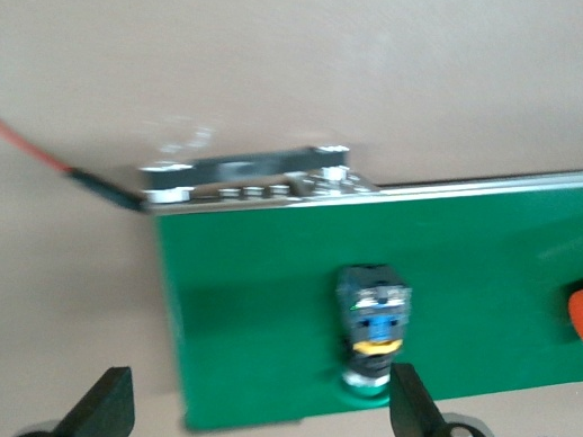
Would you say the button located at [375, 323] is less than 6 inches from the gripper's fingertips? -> yes
